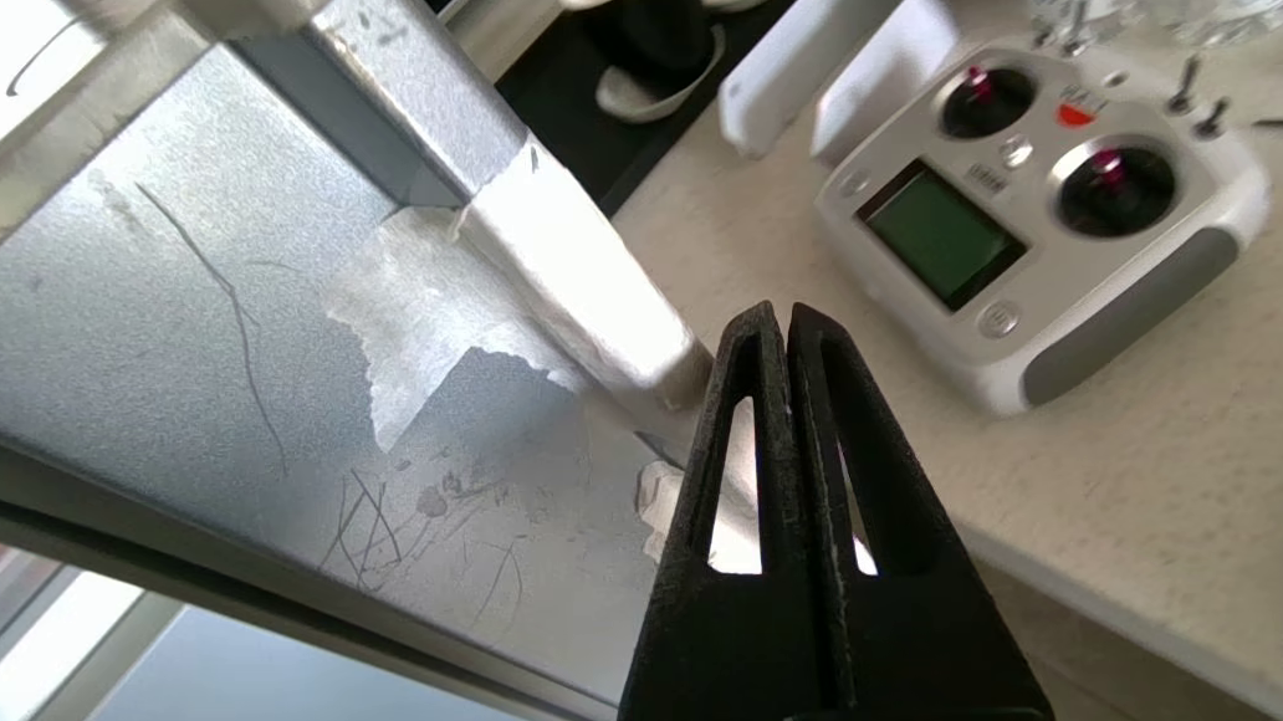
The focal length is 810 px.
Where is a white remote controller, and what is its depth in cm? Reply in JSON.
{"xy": [1046, 202], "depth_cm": 37.3}
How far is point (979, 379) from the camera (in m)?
0.363
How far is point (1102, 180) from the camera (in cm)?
36.7
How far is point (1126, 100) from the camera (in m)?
0.380
